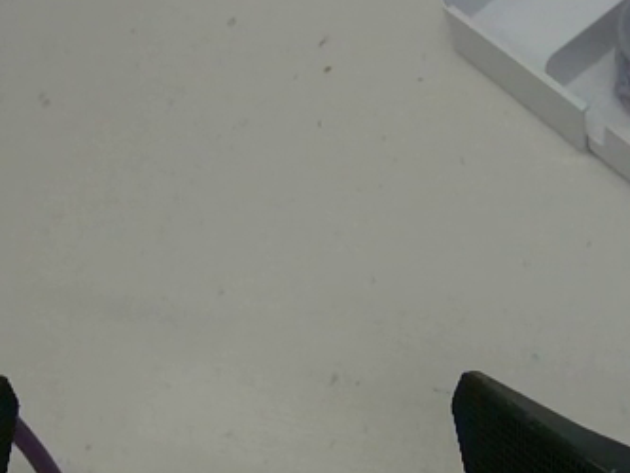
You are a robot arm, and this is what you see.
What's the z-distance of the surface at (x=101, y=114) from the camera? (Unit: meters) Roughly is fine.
0.61 meters.
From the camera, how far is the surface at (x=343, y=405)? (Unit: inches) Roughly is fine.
17 inches.
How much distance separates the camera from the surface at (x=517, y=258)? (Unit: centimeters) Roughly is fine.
43 centimeters.
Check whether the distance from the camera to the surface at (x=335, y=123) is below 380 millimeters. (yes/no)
No.
